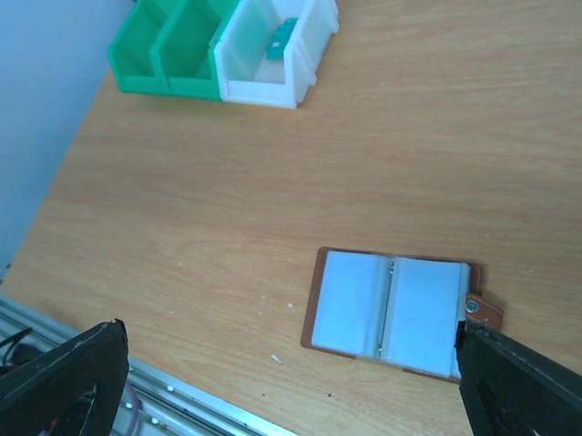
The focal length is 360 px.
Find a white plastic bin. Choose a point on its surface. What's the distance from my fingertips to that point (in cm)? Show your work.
Where the fingertips would meet: at (290, 342), depth ≈ 9.5 cm
White plastic bin: at (261, 72), depth ≈ 52.7 cm
Ahead = object depth - fingertip depth = 52.7 - 9.5 = 43.2 cm
Right of the fingertips ≈ -4.0 cm
Down from the fingertips ≈ -24.6 cm
Distance = √(ahead² + right² + down²) = √(43.2² + (-4.0)² + (-24.6)²) = 49.9 cm
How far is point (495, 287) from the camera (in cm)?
30.9
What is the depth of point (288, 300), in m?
0.382
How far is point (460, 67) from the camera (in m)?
0.402
